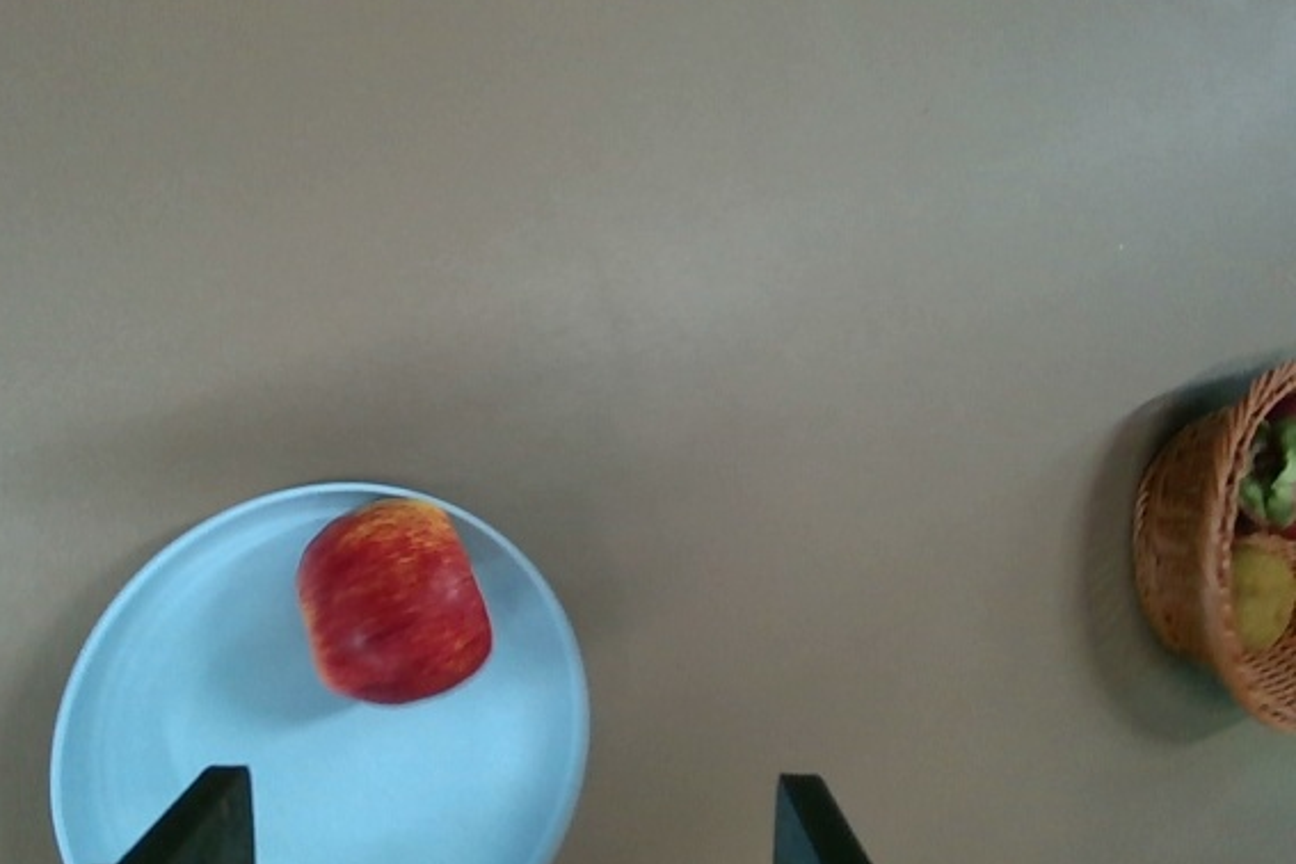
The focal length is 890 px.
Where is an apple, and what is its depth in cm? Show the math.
Location: (398, 629)
Edges: (358, 509), (421, 698)
Span in pixels = sqrt((421 - 358)^2 + (698 - 509)^2) = 199 px
Actual span: about 7.0 cm
Depth = focal length * actual span / span in pixels = 890 * 7.0 / 199 = 31.3 cm
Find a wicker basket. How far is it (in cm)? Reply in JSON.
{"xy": [1187, 513], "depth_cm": 54.2}
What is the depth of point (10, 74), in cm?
30.6
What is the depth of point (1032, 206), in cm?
54.6
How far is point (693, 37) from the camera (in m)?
0.434
